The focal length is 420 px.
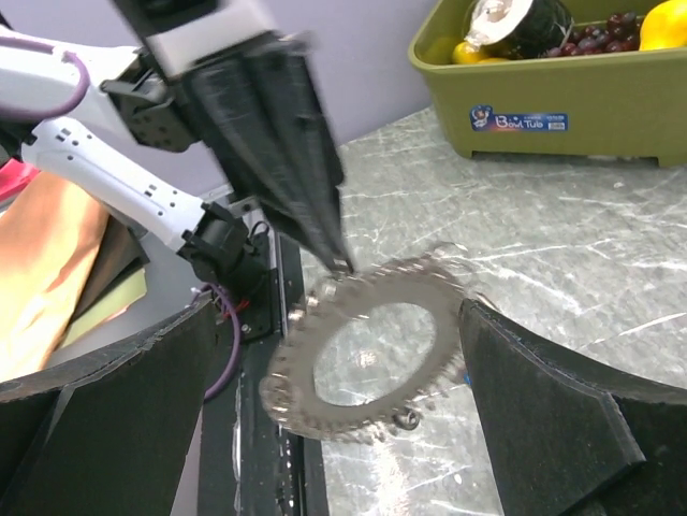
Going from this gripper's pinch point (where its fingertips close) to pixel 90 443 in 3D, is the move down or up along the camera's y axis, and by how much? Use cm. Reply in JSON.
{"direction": "down", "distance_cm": 1.7}

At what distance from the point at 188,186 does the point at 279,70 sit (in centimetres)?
70.9

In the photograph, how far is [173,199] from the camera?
1.697ft

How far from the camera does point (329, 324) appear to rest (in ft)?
0.71

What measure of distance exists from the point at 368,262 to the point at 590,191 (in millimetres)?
300

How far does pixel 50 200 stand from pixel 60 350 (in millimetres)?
349

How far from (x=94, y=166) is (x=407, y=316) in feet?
1.32

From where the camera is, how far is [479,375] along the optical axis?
128 mm

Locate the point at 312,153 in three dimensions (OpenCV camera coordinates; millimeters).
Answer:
(-20, -54, 222)

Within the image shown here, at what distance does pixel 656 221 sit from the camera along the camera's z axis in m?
0.47

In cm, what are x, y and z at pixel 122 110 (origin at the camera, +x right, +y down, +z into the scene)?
(-18.0, -11.5, 33.0)

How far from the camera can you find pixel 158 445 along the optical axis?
10.5cm

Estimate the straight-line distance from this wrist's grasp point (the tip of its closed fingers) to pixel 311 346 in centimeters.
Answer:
7.4

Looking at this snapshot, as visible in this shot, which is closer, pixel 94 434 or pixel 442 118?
pixel 94 434

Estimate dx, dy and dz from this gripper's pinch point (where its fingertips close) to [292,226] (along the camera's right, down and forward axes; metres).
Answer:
(-0.030, -0.036, 0.105)

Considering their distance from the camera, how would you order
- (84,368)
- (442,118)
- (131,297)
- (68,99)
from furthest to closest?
(131,297), (442,118), (68,99), (84,368)

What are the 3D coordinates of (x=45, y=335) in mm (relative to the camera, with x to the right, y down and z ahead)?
(-528, 138, 720)

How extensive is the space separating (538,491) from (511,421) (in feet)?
0.06

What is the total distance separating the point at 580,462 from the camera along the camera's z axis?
0.07 meters

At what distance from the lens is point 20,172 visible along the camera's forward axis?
1180mm

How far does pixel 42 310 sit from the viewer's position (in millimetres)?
747

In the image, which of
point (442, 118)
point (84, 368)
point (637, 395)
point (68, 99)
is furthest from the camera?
point (442, 118)

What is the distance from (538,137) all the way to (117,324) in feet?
2.35

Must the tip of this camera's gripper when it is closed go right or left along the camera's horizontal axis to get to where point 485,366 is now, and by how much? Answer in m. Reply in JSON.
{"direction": "right", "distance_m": 0.044}

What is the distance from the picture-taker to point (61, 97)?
35.6cm

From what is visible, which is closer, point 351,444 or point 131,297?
point 351,444

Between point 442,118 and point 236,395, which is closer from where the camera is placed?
point 236,395
